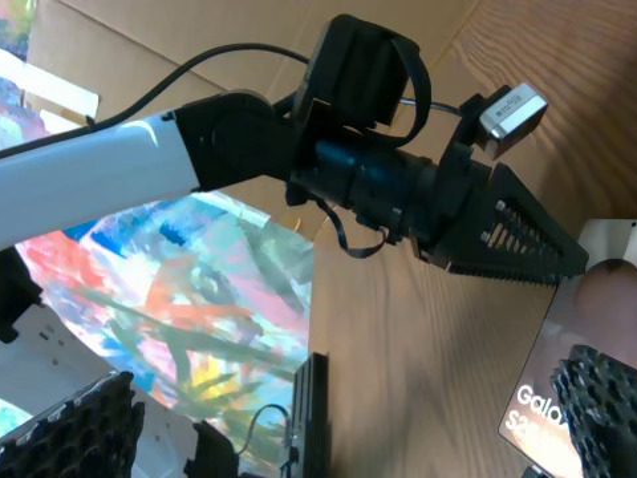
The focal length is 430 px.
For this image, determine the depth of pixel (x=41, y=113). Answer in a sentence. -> I'd say 81.8 cm.
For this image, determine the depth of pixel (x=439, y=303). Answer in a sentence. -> I'd say 41.8 cm.
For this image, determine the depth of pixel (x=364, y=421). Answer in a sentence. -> I'd say 45.2 cm.
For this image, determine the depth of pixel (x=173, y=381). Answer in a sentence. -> I'd say 129.0 cm.
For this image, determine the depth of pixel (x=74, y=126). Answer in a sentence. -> I'd say 82.7 cm.
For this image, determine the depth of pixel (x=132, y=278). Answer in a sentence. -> I'd say 105.9 cm.
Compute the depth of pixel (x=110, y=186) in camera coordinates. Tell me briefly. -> 27.5 cm from the camera.
